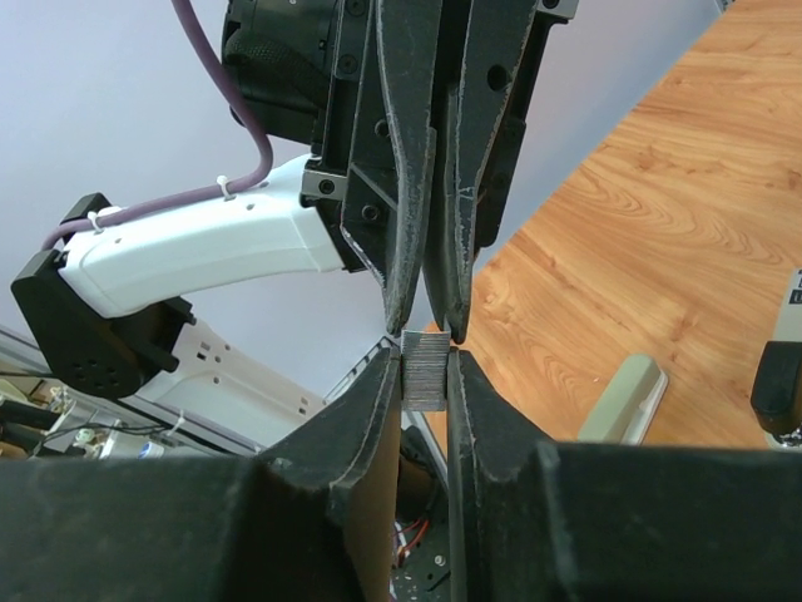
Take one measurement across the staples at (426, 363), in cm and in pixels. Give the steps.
Physical size ≈ 2.1 cm
Edge pixels: (426, 331), (426, 410)
Apparent size = 410 - 331 = 79 px
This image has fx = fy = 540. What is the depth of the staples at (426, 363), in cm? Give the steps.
Distance = focal length × physical size / apparent size = 540 × 2.1 / 79 = 14.4 cm
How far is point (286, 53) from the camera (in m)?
0.239
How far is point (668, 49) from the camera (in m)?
0.786
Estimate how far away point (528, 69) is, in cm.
19.1
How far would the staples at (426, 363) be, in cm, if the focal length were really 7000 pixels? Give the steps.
Distance = focal length × physical size / apparent size = 7000 × 2.1 / 79 = 186.1 cm
